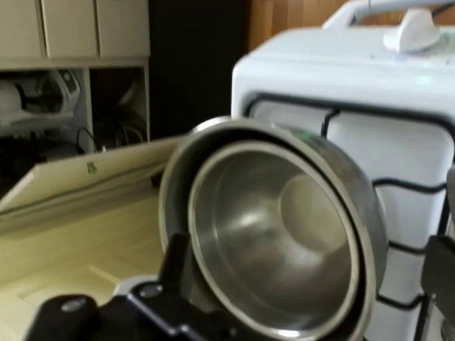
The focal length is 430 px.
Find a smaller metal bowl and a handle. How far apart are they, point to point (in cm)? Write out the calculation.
Smaller metal bowl: pixel (271, 229), depth: about 43.4 cm
Handle: pixel (370, 9), depth: about 52.0 cm
Difference in the image plane: about 29.0 cm
Depth difference = 52.0 - 43.4 = 8.6 cm
Straight-line distance = sqrt(difference in the image plane^2 + depth difference^2) = sqrt(29.0^2 + 8.6^2) = 30.2 cm
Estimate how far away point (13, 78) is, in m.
1.732
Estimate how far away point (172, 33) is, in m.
1.780
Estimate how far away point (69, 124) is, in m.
1.927
